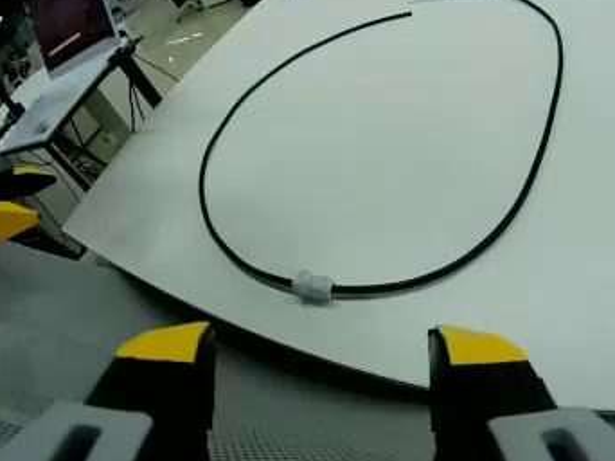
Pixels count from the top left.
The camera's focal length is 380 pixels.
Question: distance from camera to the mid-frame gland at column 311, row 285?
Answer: 30.8 cm

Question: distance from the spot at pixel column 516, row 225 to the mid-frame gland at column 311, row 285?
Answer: 17.2 cm

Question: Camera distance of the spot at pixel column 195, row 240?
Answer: 41.4 cm

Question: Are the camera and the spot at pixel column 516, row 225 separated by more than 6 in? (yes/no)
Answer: yes

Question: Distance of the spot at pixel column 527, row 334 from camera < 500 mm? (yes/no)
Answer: yes

